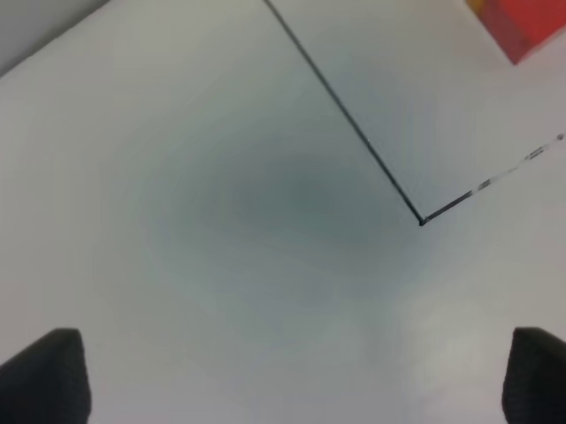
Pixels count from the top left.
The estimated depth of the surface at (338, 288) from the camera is 13.6 inches.
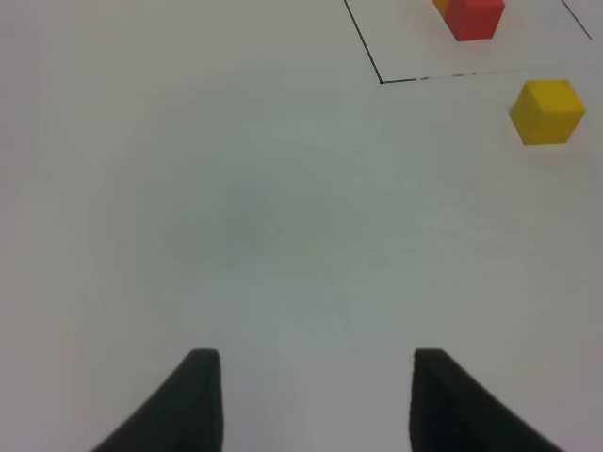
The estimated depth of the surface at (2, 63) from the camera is 20.4 inches.
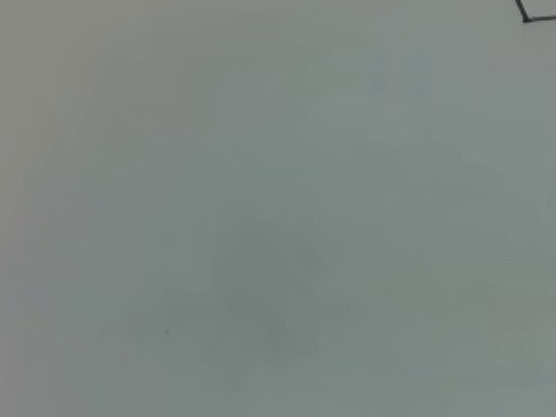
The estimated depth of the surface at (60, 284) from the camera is 16.9 inches.
